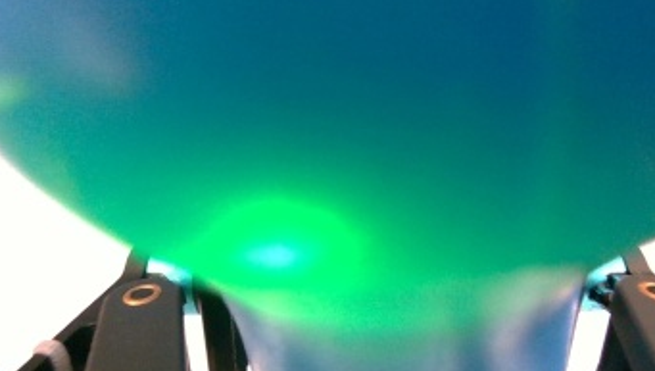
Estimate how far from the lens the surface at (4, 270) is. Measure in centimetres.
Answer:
21.6
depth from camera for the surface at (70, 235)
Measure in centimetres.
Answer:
22.9
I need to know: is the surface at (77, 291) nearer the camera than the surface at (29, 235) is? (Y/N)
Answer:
Y
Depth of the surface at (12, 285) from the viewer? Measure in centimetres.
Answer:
20.7
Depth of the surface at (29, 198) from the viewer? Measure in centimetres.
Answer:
26.1
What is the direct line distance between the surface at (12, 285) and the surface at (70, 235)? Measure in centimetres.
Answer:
3.5
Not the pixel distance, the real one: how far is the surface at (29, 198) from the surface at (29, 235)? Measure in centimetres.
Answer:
3.8
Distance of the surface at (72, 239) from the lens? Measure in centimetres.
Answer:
22.6
